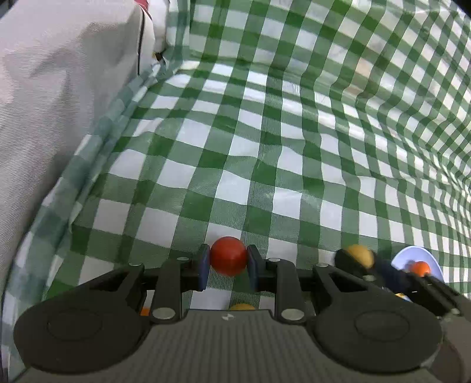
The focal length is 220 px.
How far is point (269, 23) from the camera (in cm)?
27.1
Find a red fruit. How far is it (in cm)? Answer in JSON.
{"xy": [229, 255], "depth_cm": 13.9}
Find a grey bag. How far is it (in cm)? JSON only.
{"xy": [59, 103], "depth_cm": 13.7}
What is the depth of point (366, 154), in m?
0.303
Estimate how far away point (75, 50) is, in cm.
12.8
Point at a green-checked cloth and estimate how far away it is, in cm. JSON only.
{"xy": [265, 153], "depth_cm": 25.4}
